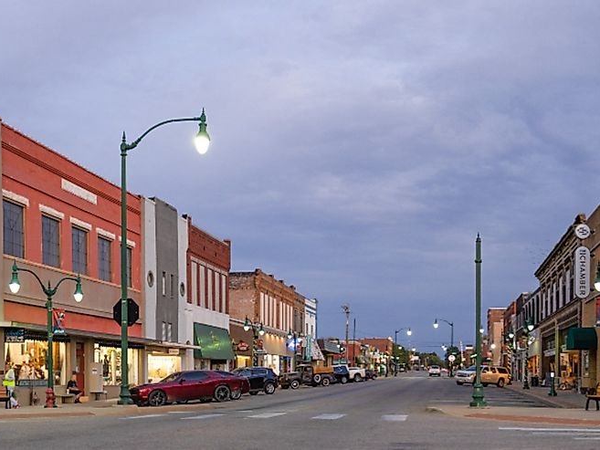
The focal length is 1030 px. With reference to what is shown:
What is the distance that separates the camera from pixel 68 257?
45.2 metres

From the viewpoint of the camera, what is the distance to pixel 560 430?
20.8 metres

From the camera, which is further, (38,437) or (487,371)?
(487,371)

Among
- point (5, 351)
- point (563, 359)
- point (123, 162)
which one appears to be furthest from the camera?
point (563, 359)

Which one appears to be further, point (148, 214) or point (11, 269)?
point (148, 214)

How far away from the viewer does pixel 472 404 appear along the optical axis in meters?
31.4

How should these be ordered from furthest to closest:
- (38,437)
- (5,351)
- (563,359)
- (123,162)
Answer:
(563,359) > (5,351) > (123,162) > (38,437)

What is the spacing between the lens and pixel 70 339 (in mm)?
44687

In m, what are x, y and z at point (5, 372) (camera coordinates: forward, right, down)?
(38.06, -10.88, 5.47)

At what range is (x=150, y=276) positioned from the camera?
2206 inches

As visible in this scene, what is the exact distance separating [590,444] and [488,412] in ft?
39.2

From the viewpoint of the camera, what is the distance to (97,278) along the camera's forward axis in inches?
1902

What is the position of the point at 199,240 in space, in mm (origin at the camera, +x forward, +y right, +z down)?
(67187, -6560, 1014)

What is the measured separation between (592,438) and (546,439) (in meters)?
1.00

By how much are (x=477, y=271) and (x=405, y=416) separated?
6.23m

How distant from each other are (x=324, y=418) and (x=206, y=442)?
28.1 feet

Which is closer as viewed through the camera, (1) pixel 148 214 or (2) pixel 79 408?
(2) pixel 79 408

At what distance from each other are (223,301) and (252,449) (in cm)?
5822

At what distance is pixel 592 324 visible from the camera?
5494 cm

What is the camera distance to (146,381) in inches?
2158

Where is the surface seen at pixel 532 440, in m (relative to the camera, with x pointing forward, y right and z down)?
(17.66, 4.00, 3.70)

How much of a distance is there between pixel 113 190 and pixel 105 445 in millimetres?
35200

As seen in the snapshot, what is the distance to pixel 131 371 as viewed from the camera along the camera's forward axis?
52.7 meters
